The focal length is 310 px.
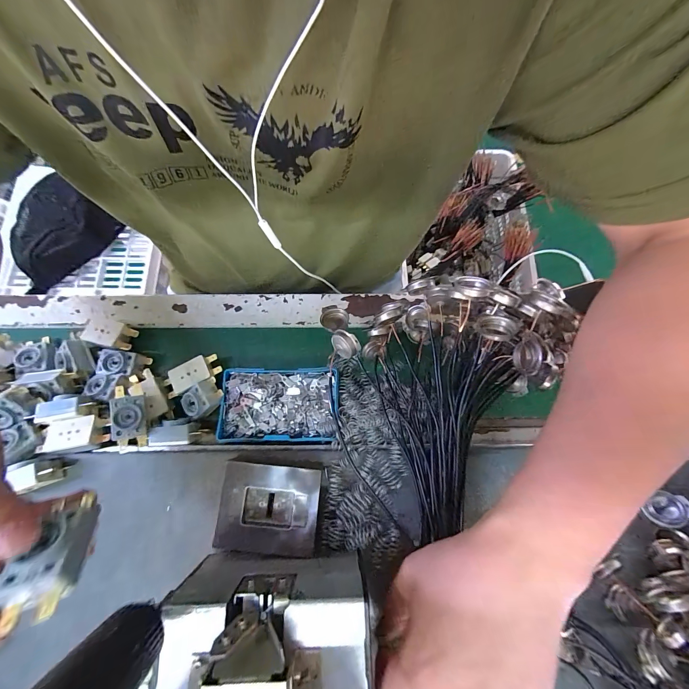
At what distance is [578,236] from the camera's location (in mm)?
705

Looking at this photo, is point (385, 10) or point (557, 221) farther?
point (557, 221)

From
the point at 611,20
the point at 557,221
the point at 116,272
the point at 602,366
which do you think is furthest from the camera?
the point at 557,221

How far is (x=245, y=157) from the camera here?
234 millimetres

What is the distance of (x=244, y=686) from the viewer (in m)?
0.159

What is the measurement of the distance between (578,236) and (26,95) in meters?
0.900

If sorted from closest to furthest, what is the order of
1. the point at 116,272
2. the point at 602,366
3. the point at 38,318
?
the point at 602,366, the point at 38,318, the point at 116,272

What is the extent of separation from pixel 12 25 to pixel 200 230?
15.7 centimetres

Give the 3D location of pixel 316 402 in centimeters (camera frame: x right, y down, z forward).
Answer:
(-2.8, 5.8, 30.8)

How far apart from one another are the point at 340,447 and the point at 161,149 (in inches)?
10.96

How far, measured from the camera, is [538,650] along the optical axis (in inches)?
6.35

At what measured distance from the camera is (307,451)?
29.1 centimetres

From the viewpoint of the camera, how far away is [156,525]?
0.888ft

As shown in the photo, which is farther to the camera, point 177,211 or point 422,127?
point 177,211

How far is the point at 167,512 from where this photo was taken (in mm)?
272

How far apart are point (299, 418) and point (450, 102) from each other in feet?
0.890

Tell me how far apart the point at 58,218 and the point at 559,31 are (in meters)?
0.718

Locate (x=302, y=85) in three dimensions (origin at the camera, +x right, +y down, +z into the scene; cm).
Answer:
(-2.5, -15.3, 18.2)

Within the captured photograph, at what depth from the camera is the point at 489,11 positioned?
0.145 meters

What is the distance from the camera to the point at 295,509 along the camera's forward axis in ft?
0.830

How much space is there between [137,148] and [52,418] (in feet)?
0.803

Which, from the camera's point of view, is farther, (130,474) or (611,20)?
(130,474)

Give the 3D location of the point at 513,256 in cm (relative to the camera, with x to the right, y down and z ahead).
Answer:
(42.4, -22.1, 77.6)
